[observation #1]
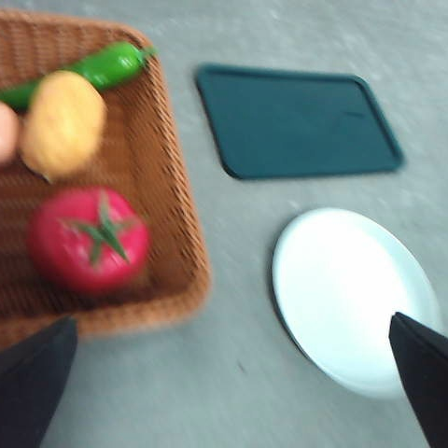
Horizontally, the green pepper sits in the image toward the left.
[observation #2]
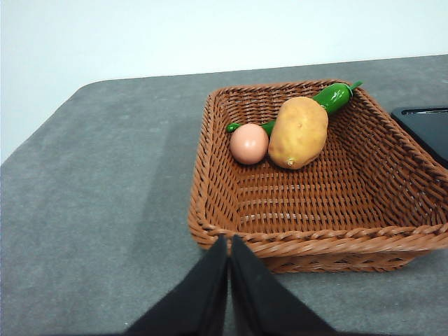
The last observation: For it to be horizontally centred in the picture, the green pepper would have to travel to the left.
